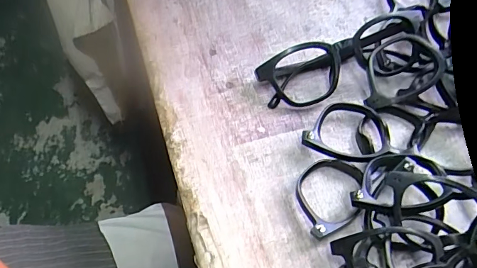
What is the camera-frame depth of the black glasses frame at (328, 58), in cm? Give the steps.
Edges: (261, 83), (419, 16)
Physical size parallel to the image plane ≈ 13.8 cm
Apparent size = √((419 - 261)² + (83 - 16)²) = 172 px
Focal length ≈ 410 px
Distance from the camera = focal length × physical size / apparent size = 410 × 13.8 / 172 = 32.9 cm
